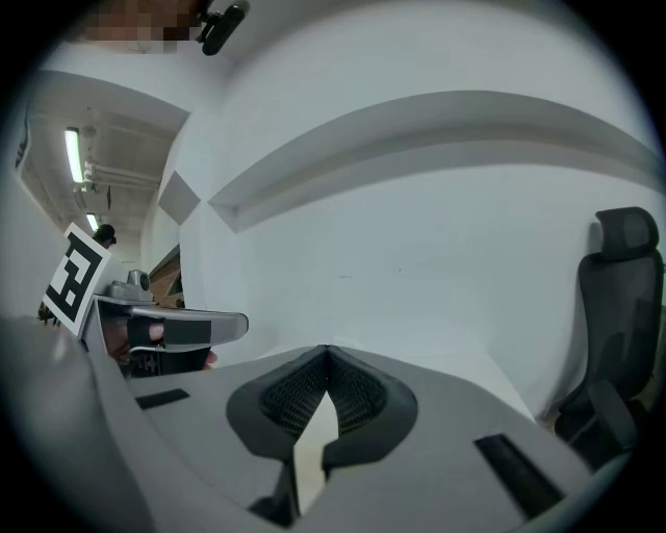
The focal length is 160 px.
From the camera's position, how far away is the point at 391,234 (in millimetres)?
441

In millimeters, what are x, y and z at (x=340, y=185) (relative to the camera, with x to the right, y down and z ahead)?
(30, -276, 498)

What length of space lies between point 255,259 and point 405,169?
2.282 feet

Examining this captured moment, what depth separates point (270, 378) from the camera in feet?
0.19

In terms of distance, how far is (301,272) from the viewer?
580 mm

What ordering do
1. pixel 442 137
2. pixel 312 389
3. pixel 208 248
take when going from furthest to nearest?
pixel 208 248 > pixel 442 137 > pixel 312 389

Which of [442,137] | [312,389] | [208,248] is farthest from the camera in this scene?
[208,248]

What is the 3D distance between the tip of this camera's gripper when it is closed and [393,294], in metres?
0.39

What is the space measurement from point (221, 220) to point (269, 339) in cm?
63.5

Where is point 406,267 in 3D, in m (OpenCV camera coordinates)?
(0.215, 0.000, 0.428)

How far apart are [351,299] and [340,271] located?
0.322ft

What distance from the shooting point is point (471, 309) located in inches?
13.76

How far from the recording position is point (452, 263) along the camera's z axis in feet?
1.22

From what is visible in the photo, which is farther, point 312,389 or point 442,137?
point 442,137

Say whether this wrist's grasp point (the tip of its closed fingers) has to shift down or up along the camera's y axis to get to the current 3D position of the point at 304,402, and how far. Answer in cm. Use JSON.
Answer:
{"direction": "down", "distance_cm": 2.1}

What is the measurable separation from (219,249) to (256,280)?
0.797 ft

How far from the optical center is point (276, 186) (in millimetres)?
616

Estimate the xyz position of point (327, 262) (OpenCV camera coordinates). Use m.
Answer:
(-0.016, -0.014, 0.533)

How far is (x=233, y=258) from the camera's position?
0.72m

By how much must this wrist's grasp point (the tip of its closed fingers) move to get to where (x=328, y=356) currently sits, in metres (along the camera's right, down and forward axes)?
(0.005, 0.005, -0.013)

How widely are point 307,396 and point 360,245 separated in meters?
0.45

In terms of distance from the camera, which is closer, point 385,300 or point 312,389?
point 312,389

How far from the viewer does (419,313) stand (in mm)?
415

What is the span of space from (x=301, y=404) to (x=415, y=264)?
440 mm

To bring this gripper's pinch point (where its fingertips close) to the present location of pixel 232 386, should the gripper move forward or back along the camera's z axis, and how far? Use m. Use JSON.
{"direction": "back", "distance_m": 0.058}

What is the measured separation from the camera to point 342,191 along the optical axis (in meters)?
0.50

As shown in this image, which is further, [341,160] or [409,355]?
[341,160]
